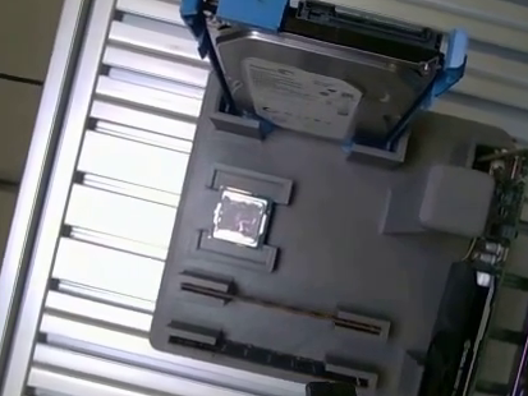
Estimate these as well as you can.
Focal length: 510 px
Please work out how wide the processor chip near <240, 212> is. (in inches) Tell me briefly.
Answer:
The true width of the processor chip near <240, 212> is 1.4 in.
